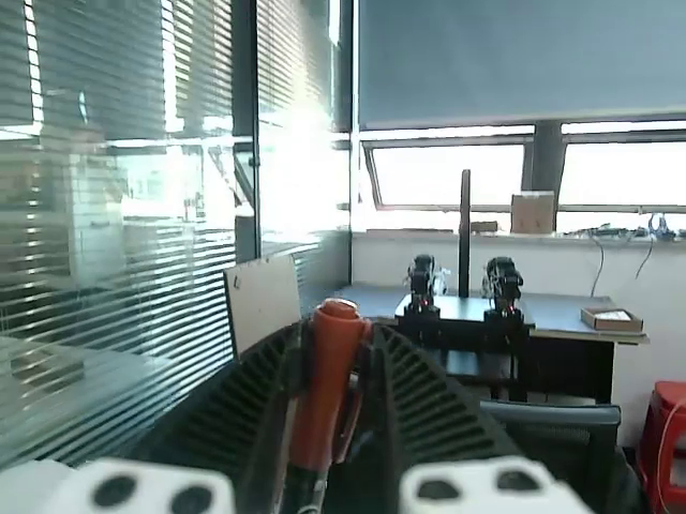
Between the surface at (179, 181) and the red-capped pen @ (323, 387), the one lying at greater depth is the surface at (179, 181).
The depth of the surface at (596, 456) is 648 mm.
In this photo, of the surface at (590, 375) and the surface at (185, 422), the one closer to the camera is the surface at (185, 422).
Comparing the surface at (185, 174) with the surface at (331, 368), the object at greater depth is the surface at (185, 174).
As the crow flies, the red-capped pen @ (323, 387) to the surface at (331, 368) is 6 mm.
